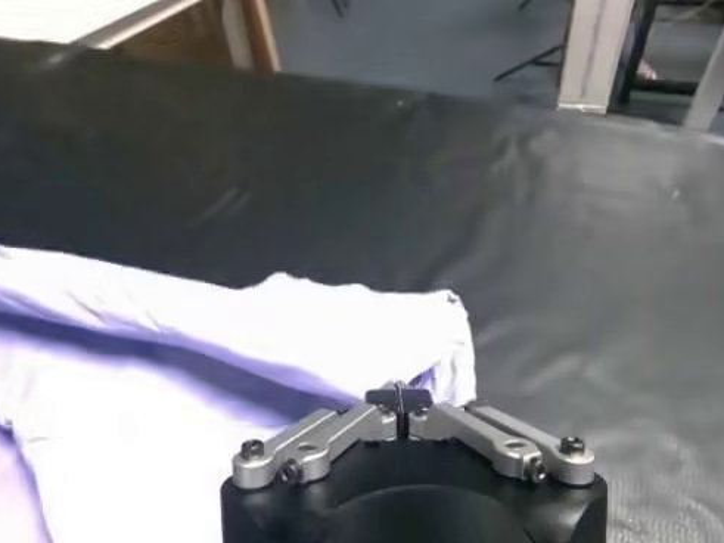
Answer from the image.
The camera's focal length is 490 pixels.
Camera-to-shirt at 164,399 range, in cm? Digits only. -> 29.5
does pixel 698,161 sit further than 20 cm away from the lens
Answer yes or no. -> Yes
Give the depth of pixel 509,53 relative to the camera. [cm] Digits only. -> 251.7
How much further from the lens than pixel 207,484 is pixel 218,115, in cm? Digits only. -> 30.0
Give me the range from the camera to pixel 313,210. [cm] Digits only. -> 42.7
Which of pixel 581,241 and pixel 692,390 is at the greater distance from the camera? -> pixel 581,241
